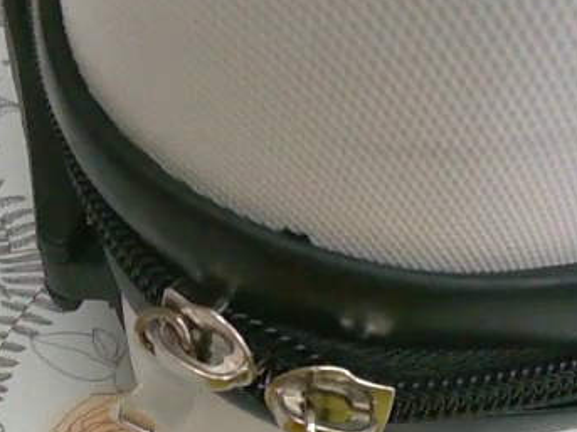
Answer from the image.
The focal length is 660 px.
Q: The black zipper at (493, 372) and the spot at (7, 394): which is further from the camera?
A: The spot at (7, 394).
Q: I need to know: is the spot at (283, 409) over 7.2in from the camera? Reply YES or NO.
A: NO.
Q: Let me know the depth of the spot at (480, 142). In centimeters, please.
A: 7.0cm.
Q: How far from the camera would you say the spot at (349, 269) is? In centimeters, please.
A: 7.6cm.
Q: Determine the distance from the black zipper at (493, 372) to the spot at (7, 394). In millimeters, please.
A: 136mm.
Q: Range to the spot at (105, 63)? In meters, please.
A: 0.082m.
